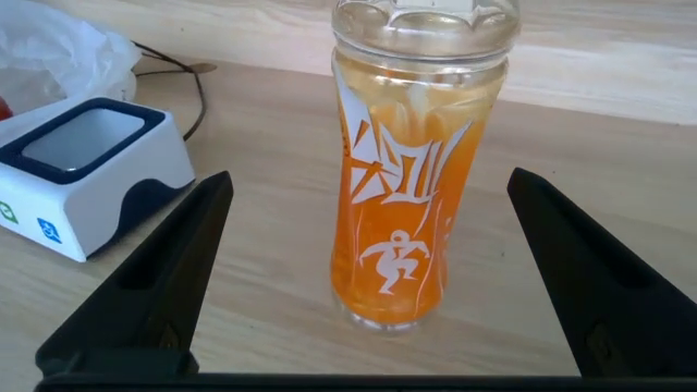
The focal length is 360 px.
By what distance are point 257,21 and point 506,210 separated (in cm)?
45.9

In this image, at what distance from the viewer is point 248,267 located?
10.24 inches

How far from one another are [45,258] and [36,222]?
4.2 cm

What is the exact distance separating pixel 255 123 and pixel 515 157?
11.78 inches

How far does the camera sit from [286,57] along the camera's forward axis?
565mm

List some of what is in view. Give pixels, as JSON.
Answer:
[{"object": "bottle", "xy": [414, 186]}]

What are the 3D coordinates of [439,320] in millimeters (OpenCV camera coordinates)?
(59, 80, 229)

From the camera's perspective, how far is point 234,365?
205mm

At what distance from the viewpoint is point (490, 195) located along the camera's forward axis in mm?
328

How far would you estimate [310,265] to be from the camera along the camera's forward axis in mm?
263

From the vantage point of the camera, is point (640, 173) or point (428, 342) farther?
point (640, 173)

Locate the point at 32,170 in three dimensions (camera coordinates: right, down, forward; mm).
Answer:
(-208, -17, 234)

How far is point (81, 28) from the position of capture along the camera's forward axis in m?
0.453

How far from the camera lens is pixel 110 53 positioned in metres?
0.418

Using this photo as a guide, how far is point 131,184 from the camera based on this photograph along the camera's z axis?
0.842 ft

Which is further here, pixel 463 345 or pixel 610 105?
pixel 610 105

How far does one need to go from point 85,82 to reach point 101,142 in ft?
0.793

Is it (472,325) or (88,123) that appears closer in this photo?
(472,325)
